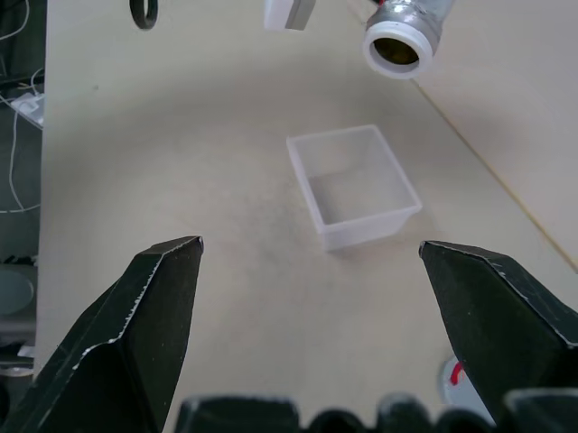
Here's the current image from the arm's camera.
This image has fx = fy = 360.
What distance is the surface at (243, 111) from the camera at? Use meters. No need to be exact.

0.34 meters

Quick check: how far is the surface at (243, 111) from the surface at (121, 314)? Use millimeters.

306 millimeters

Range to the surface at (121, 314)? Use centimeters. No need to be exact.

6 centimeters

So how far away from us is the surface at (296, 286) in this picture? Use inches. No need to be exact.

10 inches

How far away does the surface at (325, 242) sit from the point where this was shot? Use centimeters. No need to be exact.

26 centimeters

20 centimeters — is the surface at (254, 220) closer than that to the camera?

no

